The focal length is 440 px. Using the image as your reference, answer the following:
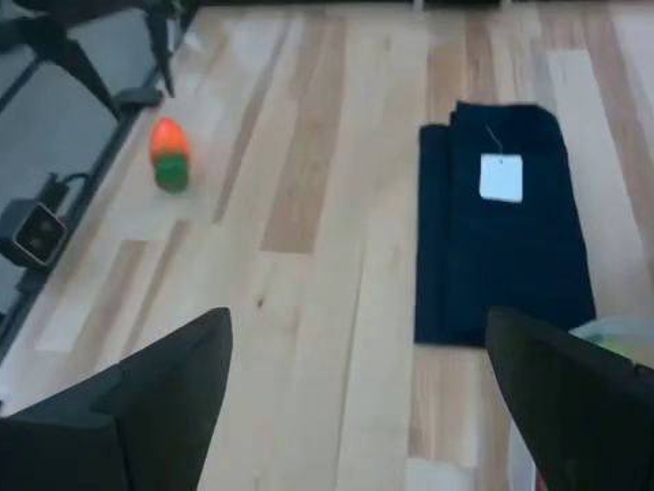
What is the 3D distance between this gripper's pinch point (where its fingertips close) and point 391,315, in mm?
238

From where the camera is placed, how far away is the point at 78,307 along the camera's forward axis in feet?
1.21

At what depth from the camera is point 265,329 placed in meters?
0.34

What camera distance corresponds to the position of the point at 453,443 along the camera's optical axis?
28.8 centimetres

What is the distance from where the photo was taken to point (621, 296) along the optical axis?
33.4 centimetres

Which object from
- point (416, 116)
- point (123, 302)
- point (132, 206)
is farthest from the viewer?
point (416, 116)

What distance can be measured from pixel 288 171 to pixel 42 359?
0.26m

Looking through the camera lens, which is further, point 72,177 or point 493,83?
point 493,83

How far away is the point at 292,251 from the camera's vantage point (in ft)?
1.25

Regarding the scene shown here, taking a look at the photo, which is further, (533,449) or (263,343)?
(263,343)

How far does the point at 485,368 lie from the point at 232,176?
0.936 ft

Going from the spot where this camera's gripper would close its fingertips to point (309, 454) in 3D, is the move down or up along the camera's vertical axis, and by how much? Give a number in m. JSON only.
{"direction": "down", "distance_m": 0.119}

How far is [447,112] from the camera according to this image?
18.17 inches

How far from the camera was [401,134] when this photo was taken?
44.9 centimetres

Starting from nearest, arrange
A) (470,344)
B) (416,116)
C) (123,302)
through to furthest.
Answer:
1. (470,344)
2. (123,302)
3. (416,116)

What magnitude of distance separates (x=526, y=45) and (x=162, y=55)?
40.1cm

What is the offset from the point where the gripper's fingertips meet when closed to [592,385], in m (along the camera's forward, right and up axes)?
(-0.038, 0.034, -0.003)

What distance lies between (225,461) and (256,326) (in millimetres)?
97

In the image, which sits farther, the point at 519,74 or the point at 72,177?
the point at 519,74

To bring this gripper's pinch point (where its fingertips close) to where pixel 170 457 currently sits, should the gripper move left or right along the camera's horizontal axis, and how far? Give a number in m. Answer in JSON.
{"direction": "left", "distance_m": 0.034}

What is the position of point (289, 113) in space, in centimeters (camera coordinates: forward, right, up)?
(48.1, -4.1, 14.3)

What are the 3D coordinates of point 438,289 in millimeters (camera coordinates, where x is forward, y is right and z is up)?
(344, 85, -34)

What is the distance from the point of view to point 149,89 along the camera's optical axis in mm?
514

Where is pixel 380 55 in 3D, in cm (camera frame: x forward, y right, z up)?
(52.5, 6.3, 22.5)

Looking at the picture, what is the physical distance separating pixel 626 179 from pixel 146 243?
43.3cm

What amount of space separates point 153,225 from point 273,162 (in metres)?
0.13

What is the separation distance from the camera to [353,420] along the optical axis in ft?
0.99
